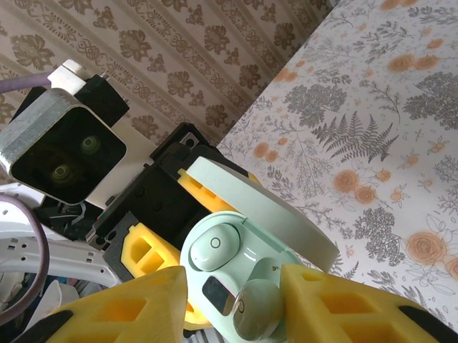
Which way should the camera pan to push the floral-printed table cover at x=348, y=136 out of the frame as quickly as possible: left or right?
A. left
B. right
A.
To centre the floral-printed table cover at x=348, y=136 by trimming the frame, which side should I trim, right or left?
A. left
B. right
A.
